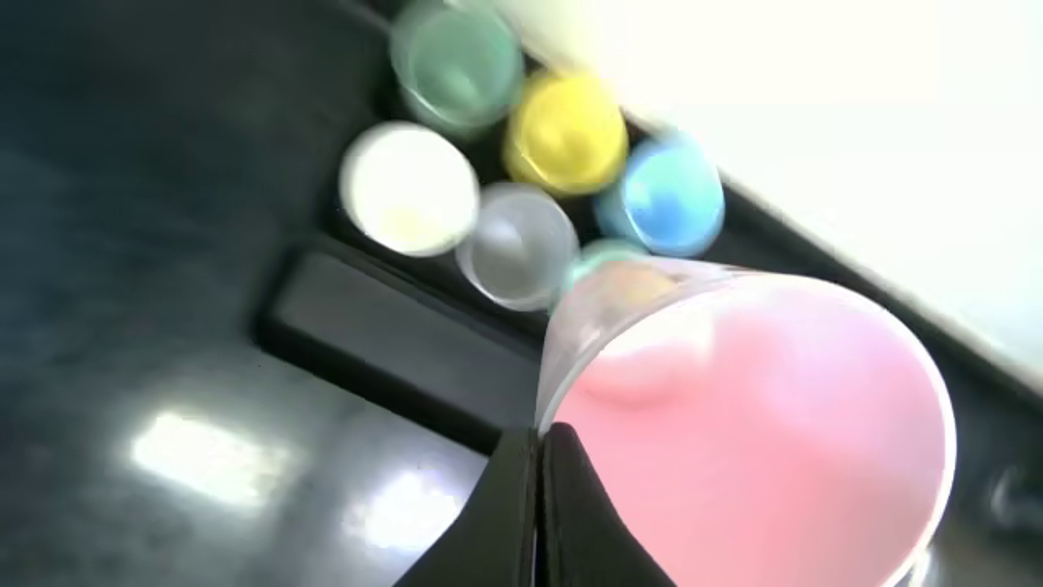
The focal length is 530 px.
Suppose the robot spins its wrist half a turn around the camera's viewing axis. Would the yellow cup at [566, 131] then appear left or right of the pink cup at [755, 406]?
Right
Does a band rising from the image's bottom edge touch the yellow cup at [566, 131] before it touches the pink cup at [755, 406]?
No
After turning the image a quarter turn clockwise, would the pink cup at [755, 406] sit below or above the yellow cup at [566, 131]?
Below
